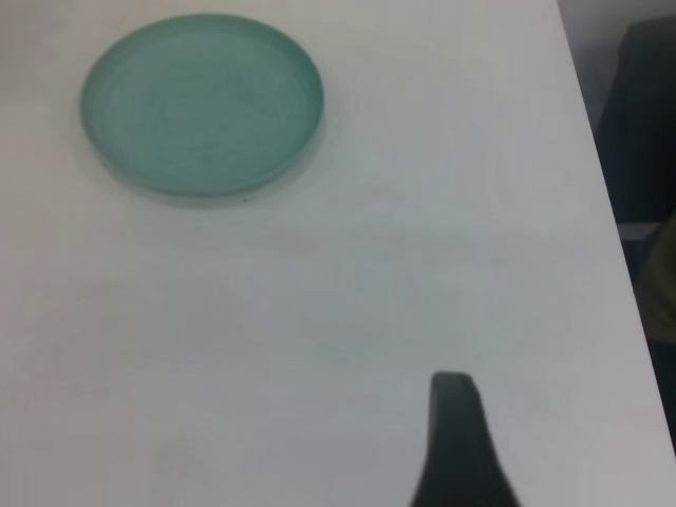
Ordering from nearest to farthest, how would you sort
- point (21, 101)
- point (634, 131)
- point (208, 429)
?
point (208, 429) < point (21, 101) < point (634, 131)

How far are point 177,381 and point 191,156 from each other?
191 mm

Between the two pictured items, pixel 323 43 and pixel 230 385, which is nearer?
pixel 230 385

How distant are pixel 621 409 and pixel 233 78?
0.414 metres

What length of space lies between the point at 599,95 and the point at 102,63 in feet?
2.636

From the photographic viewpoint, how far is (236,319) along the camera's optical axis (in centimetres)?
47.4

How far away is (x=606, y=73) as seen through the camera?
3.353ft

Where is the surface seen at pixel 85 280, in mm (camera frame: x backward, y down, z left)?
(-483, 16, 185)

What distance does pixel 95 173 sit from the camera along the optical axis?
1.745ft

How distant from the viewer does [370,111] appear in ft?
1.904

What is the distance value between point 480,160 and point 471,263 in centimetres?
10.5

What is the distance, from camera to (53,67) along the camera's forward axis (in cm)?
58.8

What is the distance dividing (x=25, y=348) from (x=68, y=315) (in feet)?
0.115

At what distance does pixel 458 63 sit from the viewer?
2.023 ft

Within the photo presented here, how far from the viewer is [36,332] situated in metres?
0.461

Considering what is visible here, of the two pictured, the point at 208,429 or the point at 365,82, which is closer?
the point at 208,429

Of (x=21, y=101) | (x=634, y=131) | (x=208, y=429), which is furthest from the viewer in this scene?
(x=634, y=131)

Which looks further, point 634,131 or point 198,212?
point 634,131

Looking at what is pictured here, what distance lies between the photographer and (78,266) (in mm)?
489

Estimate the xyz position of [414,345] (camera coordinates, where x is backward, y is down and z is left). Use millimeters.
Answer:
(-471, 64, -60)

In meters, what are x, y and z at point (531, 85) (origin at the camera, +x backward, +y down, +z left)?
(-0.606, -0.163, -0.187)

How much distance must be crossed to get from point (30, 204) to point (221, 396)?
0.225 metres

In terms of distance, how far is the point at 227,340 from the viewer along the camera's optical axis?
18.31 inches
